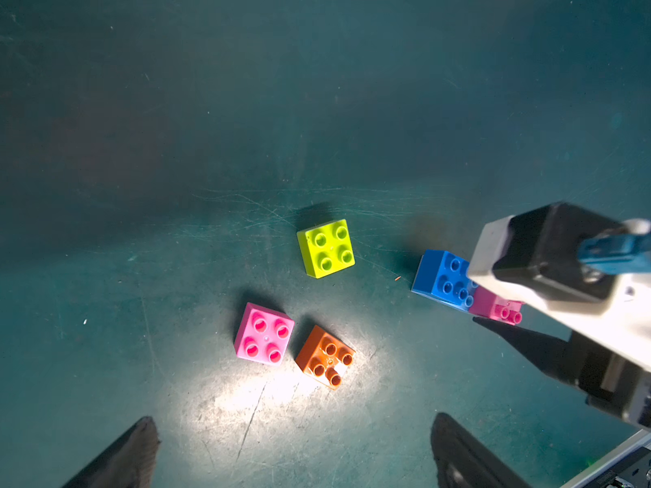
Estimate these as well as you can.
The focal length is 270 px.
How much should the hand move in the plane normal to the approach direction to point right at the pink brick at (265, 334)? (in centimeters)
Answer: 2.0cm to the left / 3.9cm down
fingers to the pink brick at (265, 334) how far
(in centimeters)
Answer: 8.8cm
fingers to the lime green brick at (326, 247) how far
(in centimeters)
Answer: 10.8cm
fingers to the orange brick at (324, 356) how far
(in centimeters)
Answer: 10.5cm
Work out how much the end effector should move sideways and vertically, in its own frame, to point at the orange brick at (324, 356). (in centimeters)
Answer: 2.0cm to the right / 6.4cm down
